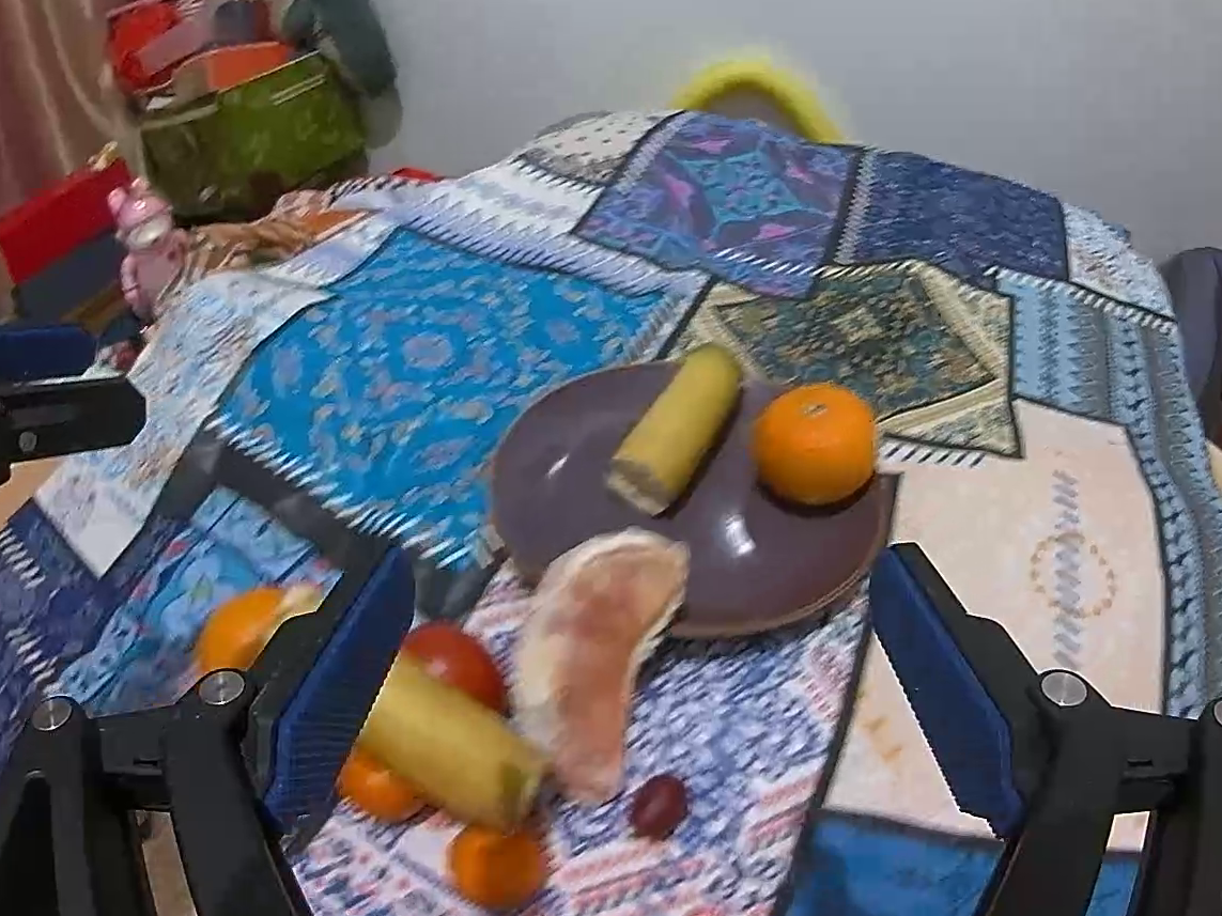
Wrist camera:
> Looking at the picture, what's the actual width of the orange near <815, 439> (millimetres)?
61 mm.
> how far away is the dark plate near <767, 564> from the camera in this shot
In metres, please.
0.290 m.
